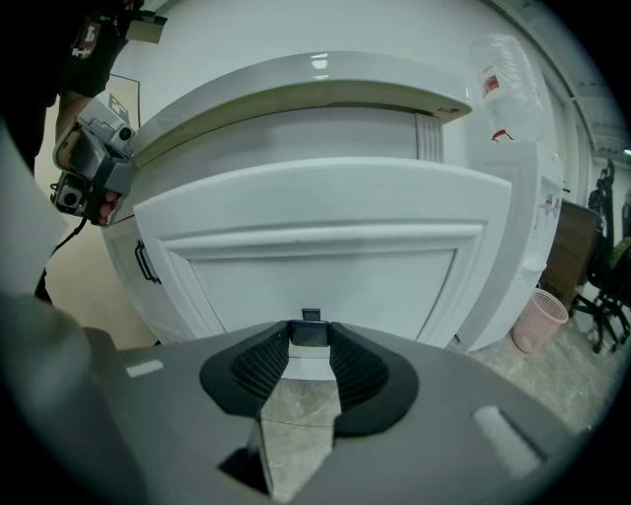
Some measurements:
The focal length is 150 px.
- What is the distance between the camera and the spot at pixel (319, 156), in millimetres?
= 182
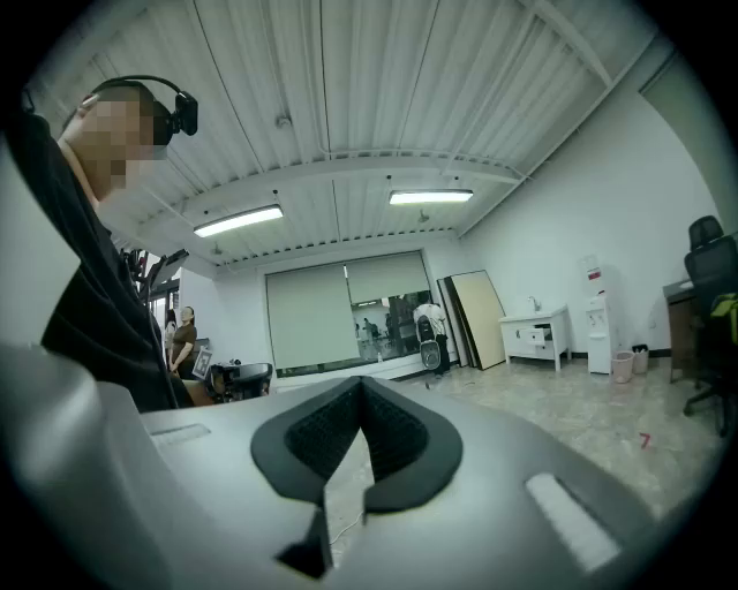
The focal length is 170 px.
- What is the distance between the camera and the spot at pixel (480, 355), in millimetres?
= 2642
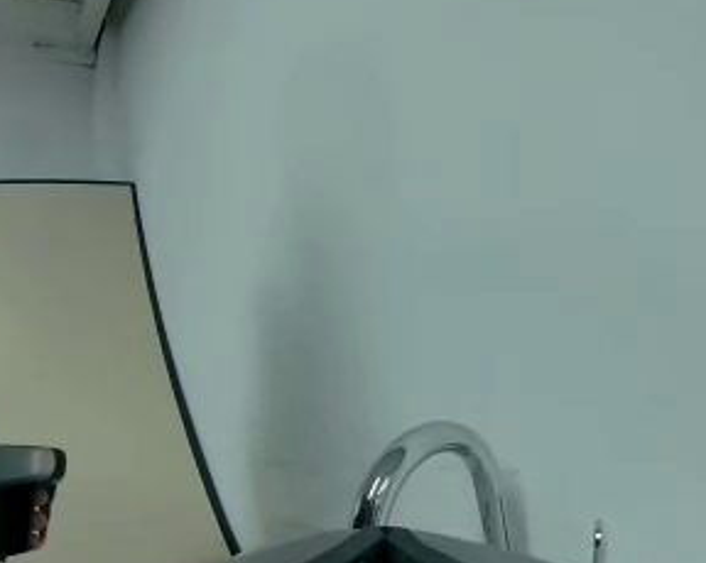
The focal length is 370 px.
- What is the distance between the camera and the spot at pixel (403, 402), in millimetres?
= 415
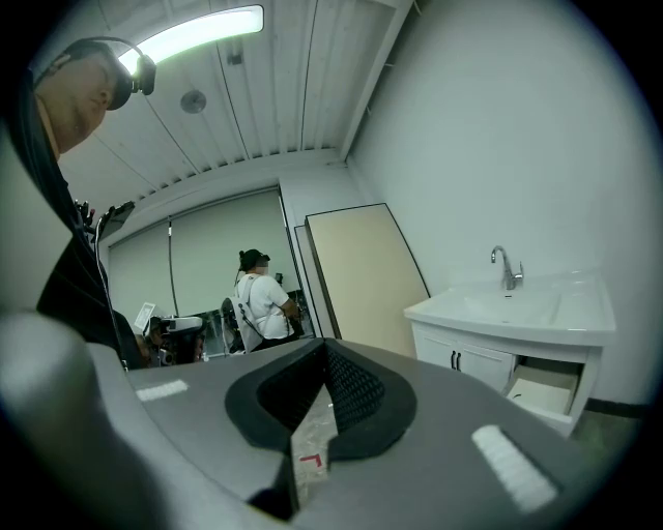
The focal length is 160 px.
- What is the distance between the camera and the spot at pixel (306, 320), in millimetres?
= 1871
